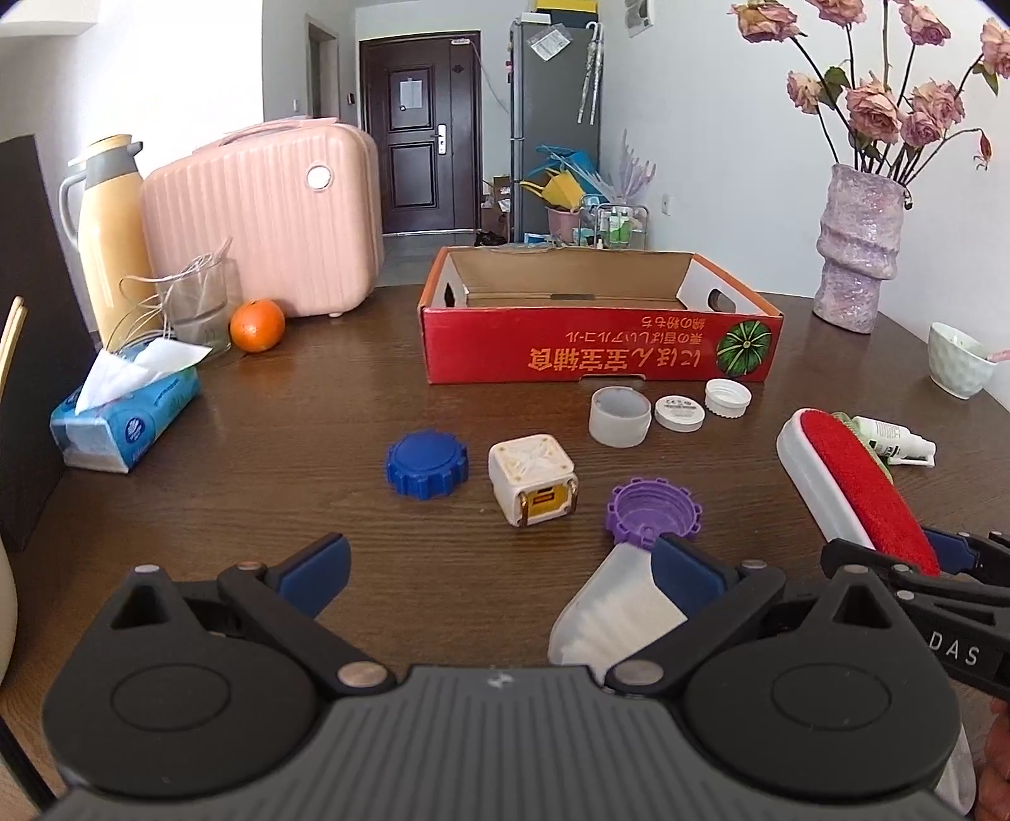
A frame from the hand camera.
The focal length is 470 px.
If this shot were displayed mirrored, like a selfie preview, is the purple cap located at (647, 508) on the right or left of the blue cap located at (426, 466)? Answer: Left.
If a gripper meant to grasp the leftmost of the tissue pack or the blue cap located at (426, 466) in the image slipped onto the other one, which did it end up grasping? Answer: The blue cap.
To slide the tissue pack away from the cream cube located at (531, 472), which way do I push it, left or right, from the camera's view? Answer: Left.
